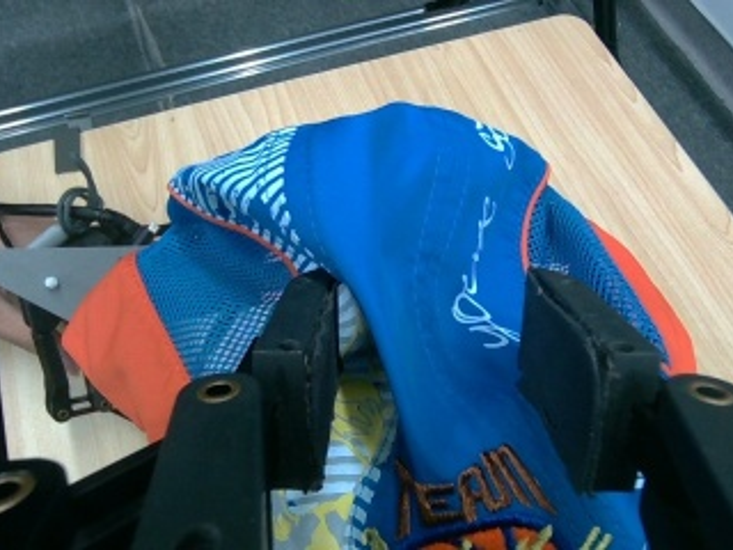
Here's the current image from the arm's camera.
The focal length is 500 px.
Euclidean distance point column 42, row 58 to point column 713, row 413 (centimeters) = 159
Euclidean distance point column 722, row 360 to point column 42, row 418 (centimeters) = 50
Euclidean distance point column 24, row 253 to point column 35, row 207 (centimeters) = 5
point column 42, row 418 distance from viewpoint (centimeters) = 35
